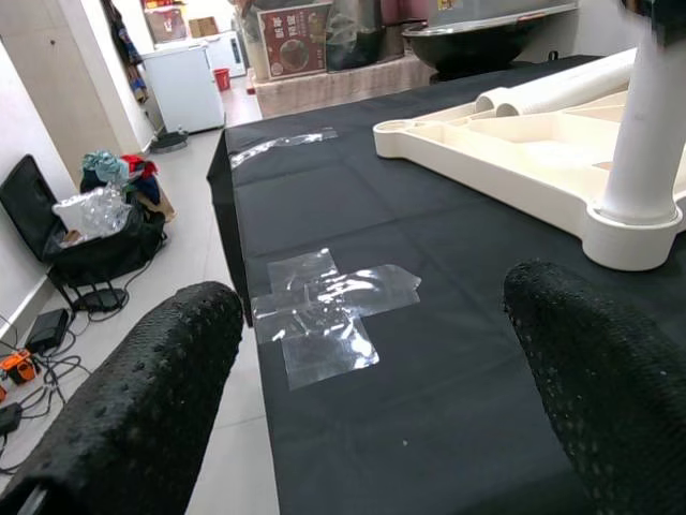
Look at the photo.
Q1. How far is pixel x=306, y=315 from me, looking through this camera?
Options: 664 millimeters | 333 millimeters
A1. 333 millimeters

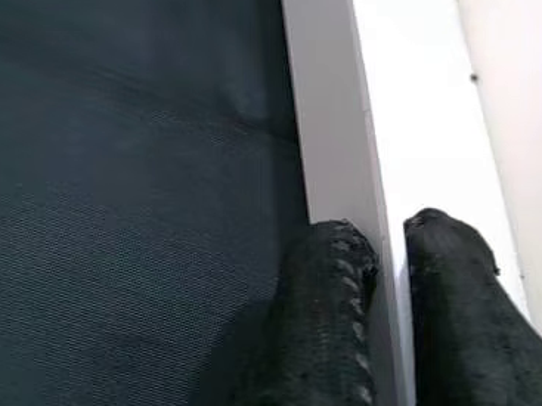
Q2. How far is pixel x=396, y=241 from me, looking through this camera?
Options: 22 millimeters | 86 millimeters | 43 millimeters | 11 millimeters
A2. 86 millimeters

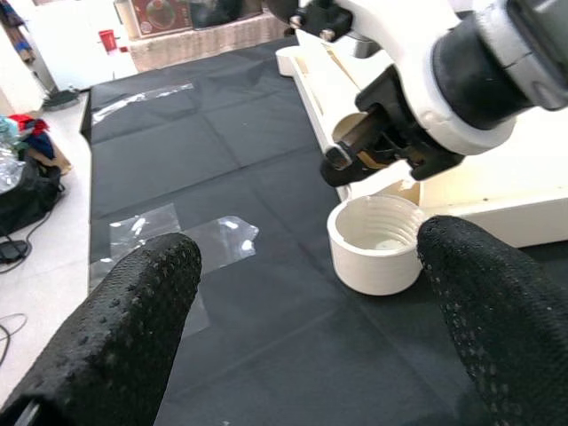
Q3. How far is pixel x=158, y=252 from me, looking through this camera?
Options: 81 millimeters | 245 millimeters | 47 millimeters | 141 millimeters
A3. 81 millimeters

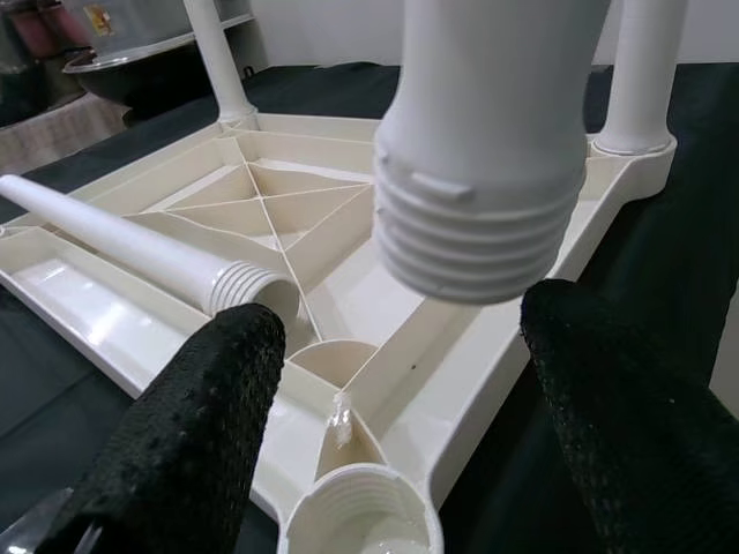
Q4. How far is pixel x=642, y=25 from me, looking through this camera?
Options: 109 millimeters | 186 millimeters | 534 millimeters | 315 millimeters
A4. 315 millimeters

